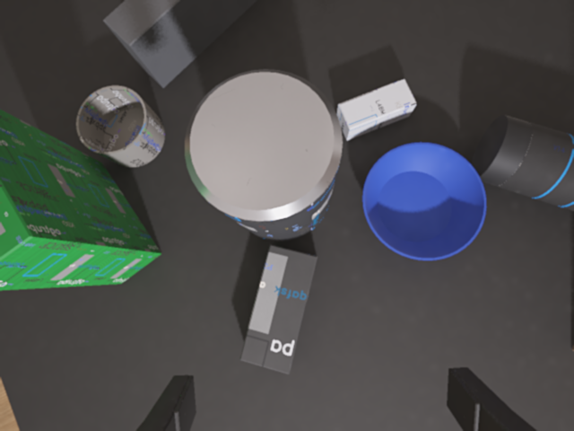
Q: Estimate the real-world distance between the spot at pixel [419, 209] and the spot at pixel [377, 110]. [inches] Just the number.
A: 3.0
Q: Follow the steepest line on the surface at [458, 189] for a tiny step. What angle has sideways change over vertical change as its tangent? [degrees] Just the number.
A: 36
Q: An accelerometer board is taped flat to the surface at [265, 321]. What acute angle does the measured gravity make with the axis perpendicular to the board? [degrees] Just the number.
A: 0
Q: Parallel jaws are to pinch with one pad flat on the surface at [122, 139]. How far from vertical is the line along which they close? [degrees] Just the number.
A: 0
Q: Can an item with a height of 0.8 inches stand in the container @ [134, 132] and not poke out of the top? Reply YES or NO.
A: YES.
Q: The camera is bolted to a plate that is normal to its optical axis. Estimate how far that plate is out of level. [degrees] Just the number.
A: 10
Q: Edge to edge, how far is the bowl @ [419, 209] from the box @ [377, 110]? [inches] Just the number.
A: 1.1
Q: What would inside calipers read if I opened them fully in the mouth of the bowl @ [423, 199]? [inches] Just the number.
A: 3.0
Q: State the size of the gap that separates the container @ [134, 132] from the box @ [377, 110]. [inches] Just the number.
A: 5.4
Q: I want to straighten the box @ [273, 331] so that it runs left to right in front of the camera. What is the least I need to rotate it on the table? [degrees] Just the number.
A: 76
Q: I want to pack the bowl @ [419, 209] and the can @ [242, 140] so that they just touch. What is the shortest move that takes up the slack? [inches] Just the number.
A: 0.8
